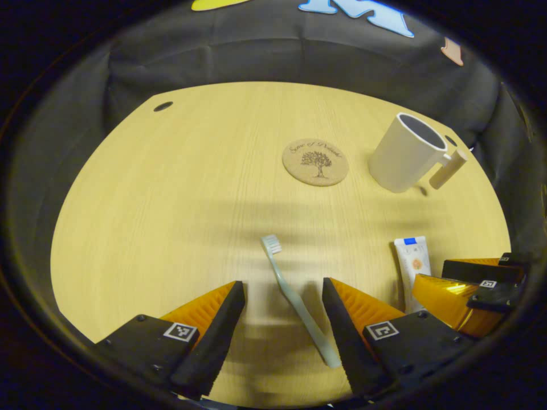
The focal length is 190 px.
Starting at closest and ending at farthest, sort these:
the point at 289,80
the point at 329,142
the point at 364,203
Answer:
the point at 364,203 → the point at 329,142 → the point at 289,80

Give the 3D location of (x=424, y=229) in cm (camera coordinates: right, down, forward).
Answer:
(21.2, 3.7, 18.8)

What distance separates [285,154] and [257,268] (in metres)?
0.165

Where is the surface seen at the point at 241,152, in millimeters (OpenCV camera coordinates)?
(-44, -81, 237)

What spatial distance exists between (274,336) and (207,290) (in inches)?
3.22

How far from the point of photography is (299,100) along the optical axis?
32.6cm

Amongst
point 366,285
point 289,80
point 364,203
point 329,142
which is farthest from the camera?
point 289,80

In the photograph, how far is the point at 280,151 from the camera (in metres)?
0.241

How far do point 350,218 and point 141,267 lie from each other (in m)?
0.248

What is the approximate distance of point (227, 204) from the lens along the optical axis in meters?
0.196

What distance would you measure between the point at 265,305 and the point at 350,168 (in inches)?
8.63

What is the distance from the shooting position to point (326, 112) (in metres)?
0.305

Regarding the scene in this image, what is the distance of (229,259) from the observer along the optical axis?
6.51 inches

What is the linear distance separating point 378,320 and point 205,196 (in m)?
0.206

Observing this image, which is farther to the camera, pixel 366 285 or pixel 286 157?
pixel 286 157

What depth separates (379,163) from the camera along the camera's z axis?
20.7 cm

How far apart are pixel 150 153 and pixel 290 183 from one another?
0.236 metres

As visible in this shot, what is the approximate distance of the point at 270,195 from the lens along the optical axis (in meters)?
0.204

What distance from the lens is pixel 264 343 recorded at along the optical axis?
12.3 cm

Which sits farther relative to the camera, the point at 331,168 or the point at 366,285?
the point at 331,168

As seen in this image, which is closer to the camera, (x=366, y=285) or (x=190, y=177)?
(x=366, y=285)

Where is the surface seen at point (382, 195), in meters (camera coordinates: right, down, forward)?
(0.145, -0.015, 0.213)

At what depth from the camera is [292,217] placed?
19.1cm
